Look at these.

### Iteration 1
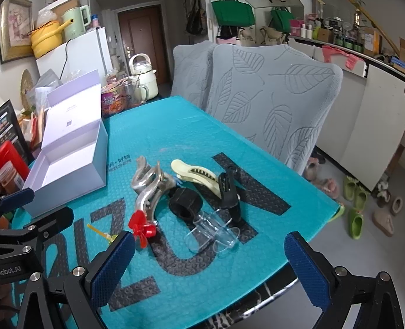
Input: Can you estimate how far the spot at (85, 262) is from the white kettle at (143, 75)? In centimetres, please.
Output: 62.5

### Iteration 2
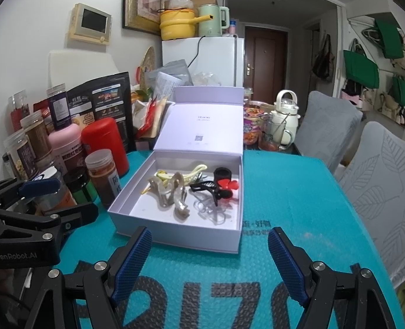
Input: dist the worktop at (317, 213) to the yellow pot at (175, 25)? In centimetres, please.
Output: 114.4
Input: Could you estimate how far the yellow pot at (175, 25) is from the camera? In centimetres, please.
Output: 83.5
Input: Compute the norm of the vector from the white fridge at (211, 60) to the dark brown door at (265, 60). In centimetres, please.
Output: 303.9
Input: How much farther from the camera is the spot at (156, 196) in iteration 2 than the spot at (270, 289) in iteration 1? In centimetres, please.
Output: 22.1
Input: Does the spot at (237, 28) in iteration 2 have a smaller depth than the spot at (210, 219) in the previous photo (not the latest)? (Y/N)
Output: N
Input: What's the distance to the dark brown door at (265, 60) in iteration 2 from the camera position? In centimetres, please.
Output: 322.3
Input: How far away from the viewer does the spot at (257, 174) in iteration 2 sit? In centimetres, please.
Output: 43.5
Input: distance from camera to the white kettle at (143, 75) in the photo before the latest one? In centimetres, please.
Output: 59.9
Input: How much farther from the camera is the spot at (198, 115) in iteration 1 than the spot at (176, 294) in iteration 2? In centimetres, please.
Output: 26.9
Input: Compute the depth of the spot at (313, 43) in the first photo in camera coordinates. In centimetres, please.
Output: 101.9
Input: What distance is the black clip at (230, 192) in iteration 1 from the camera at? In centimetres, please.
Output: 22.8
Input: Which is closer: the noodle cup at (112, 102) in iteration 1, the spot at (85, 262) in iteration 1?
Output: spot at (85, 262) in iteration 1
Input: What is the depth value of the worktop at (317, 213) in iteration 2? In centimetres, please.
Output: 31.2
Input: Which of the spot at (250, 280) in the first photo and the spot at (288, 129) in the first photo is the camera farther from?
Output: spot at (288, 129) in the first photo
